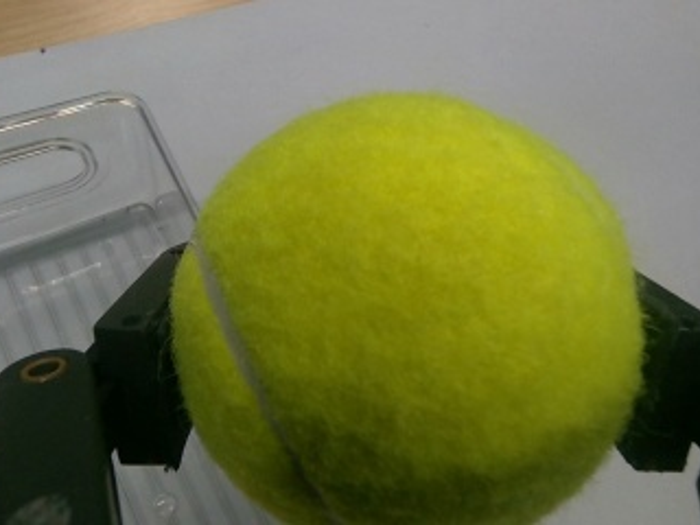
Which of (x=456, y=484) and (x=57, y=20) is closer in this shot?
(x=456, y=484)

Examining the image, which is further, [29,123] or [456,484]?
[29,123]

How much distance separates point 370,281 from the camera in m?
0.055

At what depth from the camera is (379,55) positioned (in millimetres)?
302

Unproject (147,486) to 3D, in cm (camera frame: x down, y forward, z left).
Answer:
(9.0, 18.6, 8.1)

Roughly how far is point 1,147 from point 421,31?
0.862 feet

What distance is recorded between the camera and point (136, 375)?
0.072 metres

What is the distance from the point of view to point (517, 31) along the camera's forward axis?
1.128 feet

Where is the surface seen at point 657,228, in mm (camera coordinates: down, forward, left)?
(-21, 307, -194)

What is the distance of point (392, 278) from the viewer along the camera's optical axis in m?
0.054

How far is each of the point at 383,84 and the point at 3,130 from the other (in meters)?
0.211

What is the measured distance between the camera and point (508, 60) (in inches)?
13.02

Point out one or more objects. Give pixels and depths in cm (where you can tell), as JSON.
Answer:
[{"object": "clear plastic tray", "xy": [7, 252]}, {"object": "yellow-green tennis ball", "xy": [407, 313], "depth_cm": 5.4}]

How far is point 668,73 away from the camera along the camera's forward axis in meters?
0.370

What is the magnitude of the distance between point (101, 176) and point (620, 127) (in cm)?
32.7

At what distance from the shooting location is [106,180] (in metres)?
0.201

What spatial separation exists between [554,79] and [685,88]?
117 millimetres

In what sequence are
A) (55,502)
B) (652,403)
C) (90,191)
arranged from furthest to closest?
1. (90,191)
2. (652,403)
3. (55,502)
